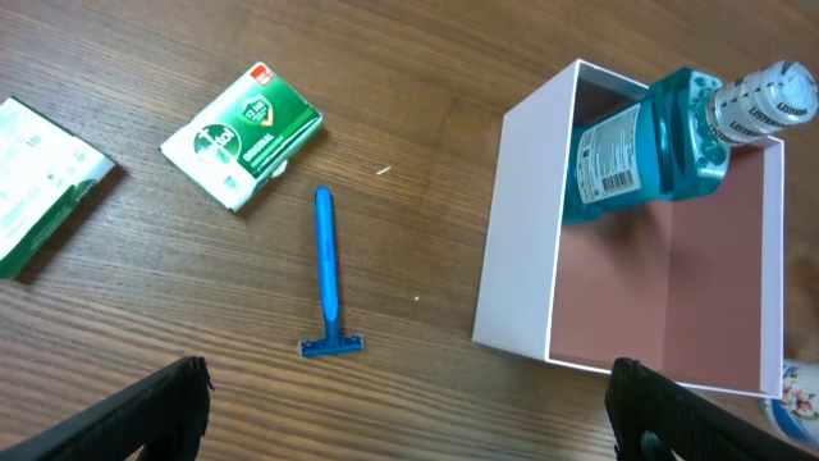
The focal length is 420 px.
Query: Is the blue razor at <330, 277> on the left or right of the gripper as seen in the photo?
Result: Left.
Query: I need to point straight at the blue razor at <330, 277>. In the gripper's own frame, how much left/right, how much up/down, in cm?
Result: 5.2 cm to the left, 7.7 cm down.
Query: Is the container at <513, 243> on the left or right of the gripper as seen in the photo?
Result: Right.
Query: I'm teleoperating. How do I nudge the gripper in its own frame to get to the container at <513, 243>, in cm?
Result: 7.2 cm to the right, 6.2 cm down, 18.2 cm forward.
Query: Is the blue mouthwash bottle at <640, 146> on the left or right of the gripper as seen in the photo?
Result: Right.
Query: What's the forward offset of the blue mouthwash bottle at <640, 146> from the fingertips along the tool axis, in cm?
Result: About 18.8 cm.
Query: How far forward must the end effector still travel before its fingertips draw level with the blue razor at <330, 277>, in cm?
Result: About 16.4 cm.
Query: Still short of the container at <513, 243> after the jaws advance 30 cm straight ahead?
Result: No.
